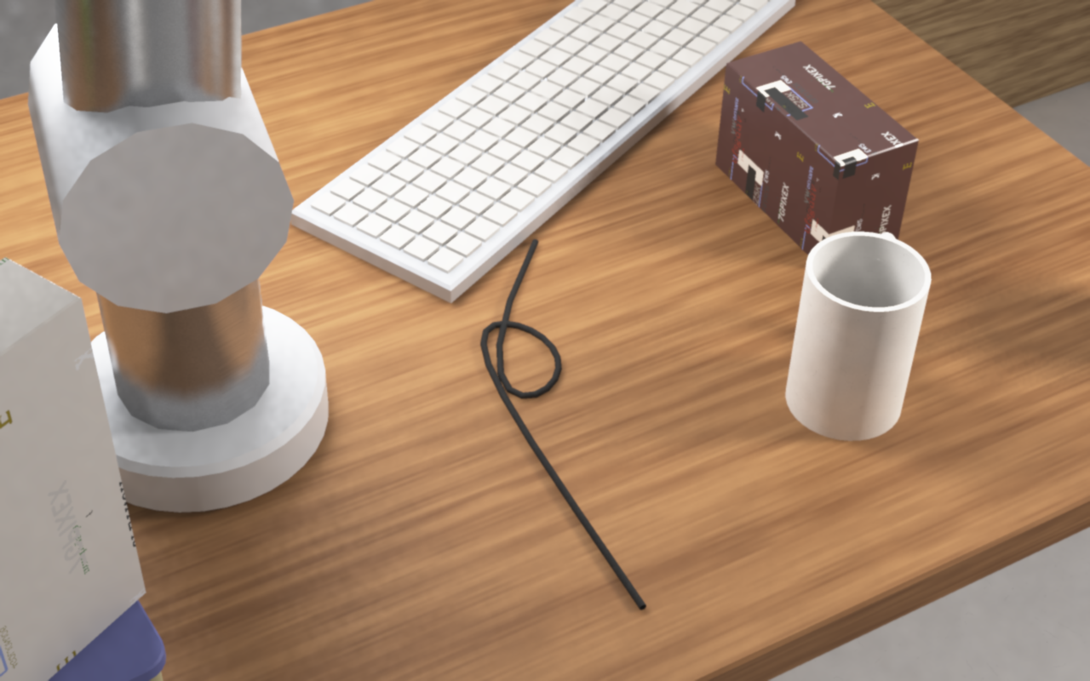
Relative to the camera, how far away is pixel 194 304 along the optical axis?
822mm

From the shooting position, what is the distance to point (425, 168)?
1.11m

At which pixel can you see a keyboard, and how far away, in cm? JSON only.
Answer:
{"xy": [526, 135], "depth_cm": 113.8}

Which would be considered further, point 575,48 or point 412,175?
point 575,48

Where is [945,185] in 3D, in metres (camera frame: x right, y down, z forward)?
(0.270, -0.104, 1.134)

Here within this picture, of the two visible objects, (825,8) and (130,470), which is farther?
(825,8)

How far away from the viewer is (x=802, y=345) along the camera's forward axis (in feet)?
3.07

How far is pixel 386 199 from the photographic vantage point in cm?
108.4

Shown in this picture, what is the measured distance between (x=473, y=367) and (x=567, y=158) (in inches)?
7.67

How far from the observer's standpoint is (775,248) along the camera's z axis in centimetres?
108.1

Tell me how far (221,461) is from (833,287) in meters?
0.35

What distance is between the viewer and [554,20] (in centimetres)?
125.3

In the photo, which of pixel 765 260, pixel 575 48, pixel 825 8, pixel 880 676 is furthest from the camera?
pixel 880 676

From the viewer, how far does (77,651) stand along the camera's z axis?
711 mm

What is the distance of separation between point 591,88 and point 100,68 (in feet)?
1.61

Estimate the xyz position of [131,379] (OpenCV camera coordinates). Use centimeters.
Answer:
(-21.8, 2.0, 88.6)

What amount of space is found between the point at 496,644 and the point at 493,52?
54.2 cm

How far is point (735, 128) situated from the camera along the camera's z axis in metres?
1.11
